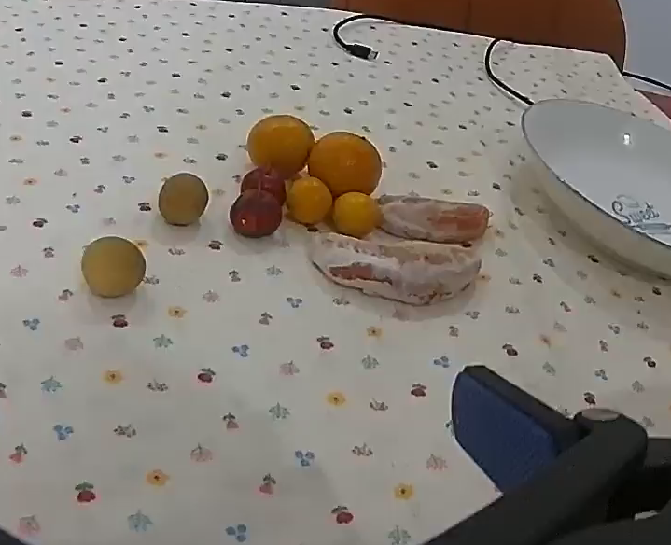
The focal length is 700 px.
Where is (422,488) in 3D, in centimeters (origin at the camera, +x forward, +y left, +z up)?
(25.5, -3.5, -8.2)

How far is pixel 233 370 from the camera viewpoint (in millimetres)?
282

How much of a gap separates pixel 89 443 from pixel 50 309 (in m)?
0.074

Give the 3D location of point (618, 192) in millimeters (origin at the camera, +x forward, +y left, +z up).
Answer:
(484, -212, 54)

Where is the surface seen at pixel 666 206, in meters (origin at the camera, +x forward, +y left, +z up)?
(0.487, -0.255, 0.044)

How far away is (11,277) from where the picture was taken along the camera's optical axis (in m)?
0.291

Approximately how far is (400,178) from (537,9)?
0.610m

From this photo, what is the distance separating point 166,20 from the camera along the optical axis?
580 mm

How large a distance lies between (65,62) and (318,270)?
0.913ft

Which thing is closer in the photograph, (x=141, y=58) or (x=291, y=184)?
(x=291, y=184)

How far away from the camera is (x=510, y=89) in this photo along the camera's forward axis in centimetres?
59.1

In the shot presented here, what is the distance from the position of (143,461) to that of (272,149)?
208 millimetres

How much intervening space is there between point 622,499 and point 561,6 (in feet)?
3.118

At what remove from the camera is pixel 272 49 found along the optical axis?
0.570 metres

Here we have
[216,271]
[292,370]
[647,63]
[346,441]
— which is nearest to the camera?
[346,441]

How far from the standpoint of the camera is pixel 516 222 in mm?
424

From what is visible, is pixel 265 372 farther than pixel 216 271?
No

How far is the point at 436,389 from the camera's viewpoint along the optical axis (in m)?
0.297

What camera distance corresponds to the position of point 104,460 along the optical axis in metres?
0.233

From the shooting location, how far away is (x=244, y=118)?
0.457 meters

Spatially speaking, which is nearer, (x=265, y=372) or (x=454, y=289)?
(x=265, y=372)

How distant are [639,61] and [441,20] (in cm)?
84.1

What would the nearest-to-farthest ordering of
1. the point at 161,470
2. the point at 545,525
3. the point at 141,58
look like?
1. the point at 545,525
2. the point at 161,470
3. the point at 141,58
